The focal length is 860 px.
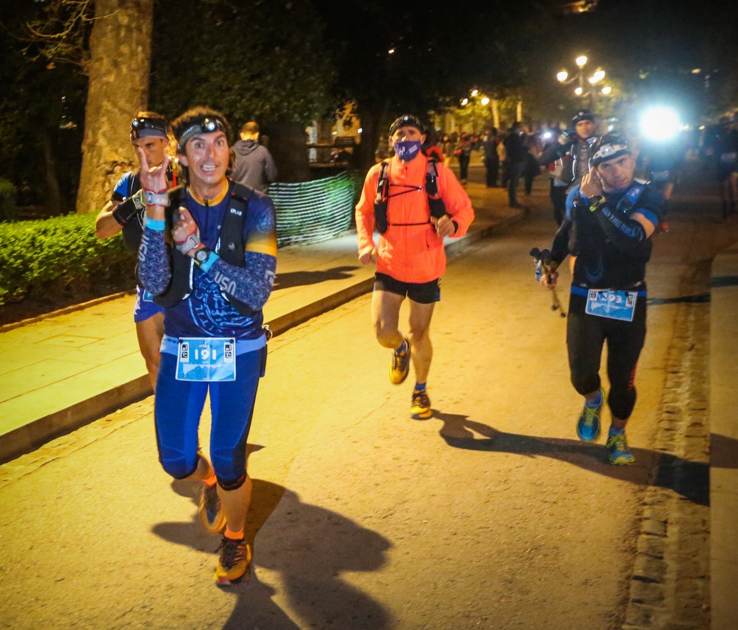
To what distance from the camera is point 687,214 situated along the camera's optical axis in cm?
2027

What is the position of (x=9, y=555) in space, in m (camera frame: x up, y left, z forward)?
(-1.19, 1.79, 4.25)

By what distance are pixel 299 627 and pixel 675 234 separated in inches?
580

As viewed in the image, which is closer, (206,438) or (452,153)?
(206,438)

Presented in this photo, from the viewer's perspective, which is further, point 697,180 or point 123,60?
point 697,180

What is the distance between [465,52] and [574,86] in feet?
124

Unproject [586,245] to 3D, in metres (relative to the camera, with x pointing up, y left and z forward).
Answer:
(0.40, -1.25, 4.95)

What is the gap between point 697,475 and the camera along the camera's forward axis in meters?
5.09

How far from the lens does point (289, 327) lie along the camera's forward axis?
30.9 ft

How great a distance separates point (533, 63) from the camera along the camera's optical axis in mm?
24297

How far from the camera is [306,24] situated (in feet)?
51.2

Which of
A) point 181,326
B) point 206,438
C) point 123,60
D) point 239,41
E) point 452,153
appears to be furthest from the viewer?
point 452,153

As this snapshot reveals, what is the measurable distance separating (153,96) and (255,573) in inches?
494

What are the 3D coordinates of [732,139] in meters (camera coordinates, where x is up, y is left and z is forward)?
(3.54, -7.34, 17.28)

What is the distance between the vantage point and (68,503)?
16.0ft

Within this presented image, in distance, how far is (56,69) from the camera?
16.1 meters

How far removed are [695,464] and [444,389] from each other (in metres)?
2.18

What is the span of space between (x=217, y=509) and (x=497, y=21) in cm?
1828

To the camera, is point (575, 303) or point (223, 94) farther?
point (223, 94)

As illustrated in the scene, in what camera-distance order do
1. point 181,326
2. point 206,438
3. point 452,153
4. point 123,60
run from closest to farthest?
1. point 181,326
2. point 206,438
3. point 123,60
4. point 452,153

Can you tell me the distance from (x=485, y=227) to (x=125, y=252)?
8.95m

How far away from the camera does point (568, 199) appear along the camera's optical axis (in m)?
5.16

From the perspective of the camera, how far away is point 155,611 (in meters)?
3.67
